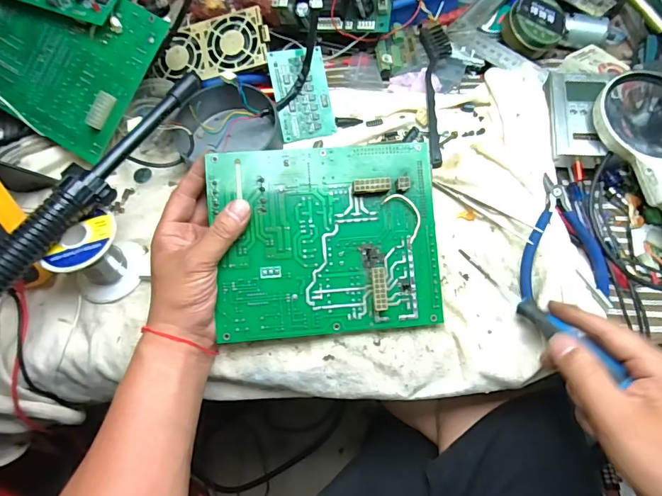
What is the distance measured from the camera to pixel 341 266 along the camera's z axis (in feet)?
1.151

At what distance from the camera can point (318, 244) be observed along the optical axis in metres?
0.351

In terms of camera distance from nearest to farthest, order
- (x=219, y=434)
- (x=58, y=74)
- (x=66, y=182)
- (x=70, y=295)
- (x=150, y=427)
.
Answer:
(x=150, y=427) → (x=66, y=182) → (x=70, y=295) → (x=58, y=74) → (x=219, y=434)

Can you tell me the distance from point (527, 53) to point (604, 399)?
0.392 metres

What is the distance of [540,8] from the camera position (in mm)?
464

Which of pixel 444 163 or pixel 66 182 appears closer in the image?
pixel 66 182

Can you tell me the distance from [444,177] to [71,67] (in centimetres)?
39.4

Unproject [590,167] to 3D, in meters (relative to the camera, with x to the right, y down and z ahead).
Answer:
(0.255, -0.079, 0.407)

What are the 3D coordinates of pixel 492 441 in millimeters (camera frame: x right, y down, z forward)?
(150, 180, 384)

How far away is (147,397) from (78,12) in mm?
366

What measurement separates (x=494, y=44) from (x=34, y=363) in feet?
1.883

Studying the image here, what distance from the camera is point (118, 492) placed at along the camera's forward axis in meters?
0.265

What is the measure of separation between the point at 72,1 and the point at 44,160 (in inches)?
6.24

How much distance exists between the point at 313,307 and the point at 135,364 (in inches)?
5.64

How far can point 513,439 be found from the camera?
14.67 inches

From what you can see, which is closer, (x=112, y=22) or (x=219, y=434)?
(x=112, y=22)

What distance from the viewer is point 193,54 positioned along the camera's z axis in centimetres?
45.5

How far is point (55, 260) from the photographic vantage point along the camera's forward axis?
0.334m

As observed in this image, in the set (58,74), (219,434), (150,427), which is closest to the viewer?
(150,427)

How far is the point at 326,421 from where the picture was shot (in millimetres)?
939

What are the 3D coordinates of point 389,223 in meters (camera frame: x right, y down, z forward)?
(0.050, -0.021, 0.356)

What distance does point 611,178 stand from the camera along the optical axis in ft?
1.372

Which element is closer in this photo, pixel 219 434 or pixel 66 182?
pixel 66 182
